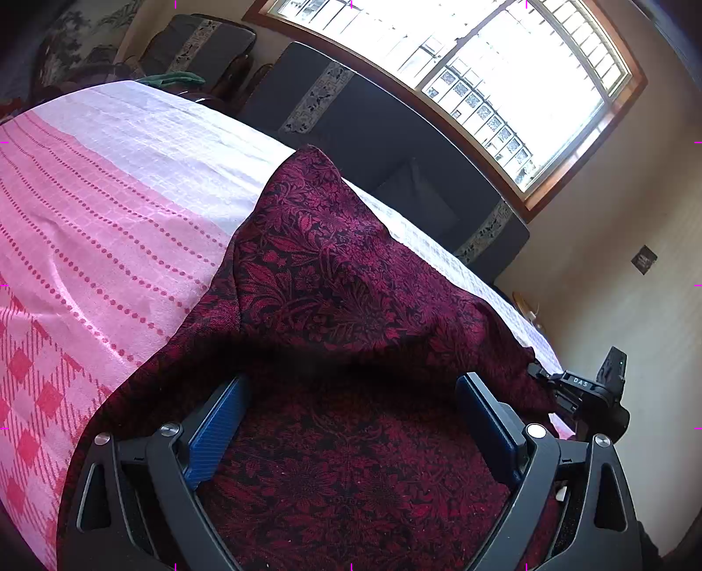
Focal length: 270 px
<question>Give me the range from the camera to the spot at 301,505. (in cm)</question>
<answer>9.0</answer>
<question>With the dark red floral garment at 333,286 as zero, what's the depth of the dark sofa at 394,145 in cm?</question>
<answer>87.1</answer>
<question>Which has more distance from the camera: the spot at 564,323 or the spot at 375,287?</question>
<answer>spot at 564,323</answer>
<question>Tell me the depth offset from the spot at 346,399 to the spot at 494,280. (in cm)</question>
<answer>124.7</answer>
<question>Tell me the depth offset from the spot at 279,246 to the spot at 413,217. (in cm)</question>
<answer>94.4</answer>
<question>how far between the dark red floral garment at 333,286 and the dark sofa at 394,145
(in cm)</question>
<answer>109.6</answer>
